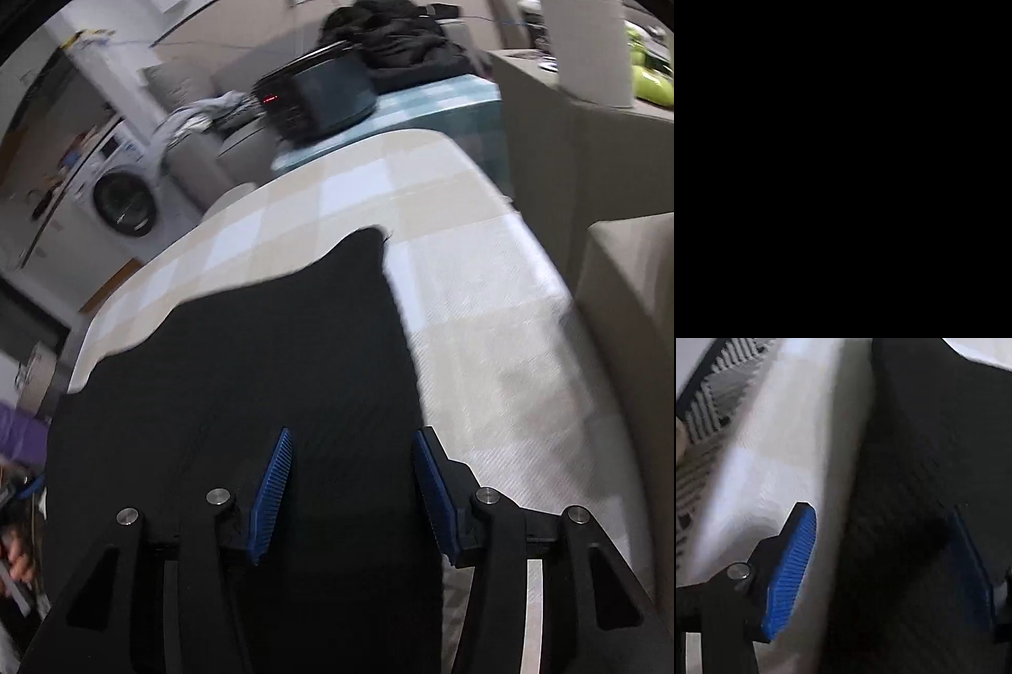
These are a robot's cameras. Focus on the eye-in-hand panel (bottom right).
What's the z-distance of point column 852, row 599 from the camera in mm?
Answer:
Approx. 147 mm.
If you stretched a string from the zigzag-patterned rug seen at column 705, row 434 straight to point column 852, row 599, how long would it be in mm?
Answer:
Approx. 761 mm.
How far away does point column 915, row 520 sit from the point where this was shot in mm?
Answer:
Approx. 152 mm.
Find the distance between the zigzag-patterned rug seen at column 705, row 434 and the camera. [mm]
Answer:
Approx. 773 mm.
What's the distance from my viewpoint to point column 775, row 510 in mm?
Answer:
Approx. 172 mm.
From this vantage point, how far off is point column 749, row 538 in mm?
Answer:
Approx. 163 mm.
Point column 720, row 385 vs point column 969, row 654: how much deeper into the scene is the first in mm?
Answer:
Approx. 710 mm.
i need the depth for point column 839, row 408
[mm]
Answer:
Approx. 201 mm.
